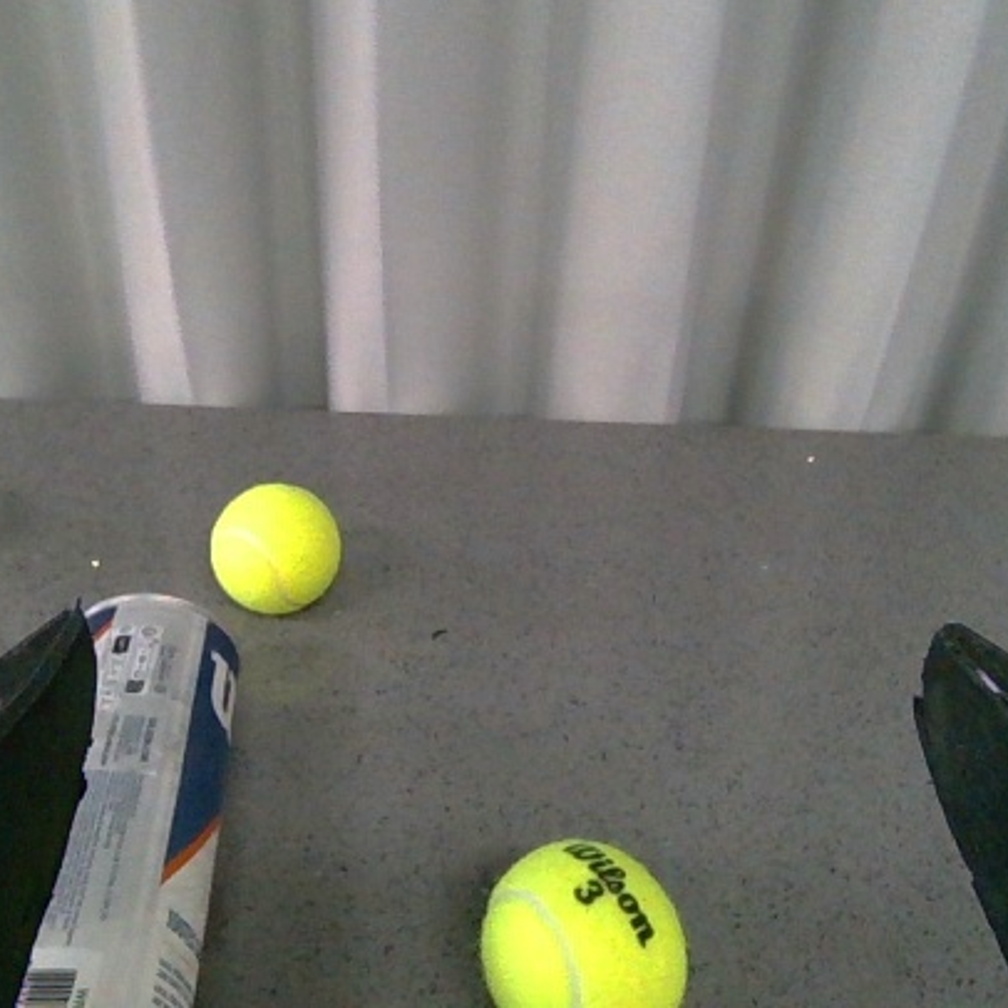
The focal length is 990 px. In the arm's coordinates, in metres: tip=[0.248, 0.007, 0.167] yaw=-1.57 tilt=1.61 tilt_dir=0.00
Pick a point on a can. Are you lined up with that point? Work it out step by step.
Can: at (120, 939)
Spot straight below the gripper: below the picture
Gap right in the picture ≈ -0.104 m
Gap up in the picture ≈ 0.116 m
Picture right, in the arm's axes = (cos(yaw), sin(yaw)) = (cos(-1.57), sin(-1.57)) = (0.001, -1.000)
Picture up, in the arm's axes = (-sin(yaw), cos(yaw)) = (1.000, 0.001)
Move = gap right · picture right + gap up · picture up = -0.104 · (0.001, -1.000) + 0.116 · (1.000, 0.001) = (0.116, 0.104) m
New position = tip + move = (0.248, 0.007) + (0.116, 0.104) = (0.364, 0.111) m
Length of the move = √(0.116² + 0.104²) = 0.156 m
Lined up (within 0.02 m)? 0.156 ≥ 0.02, so no
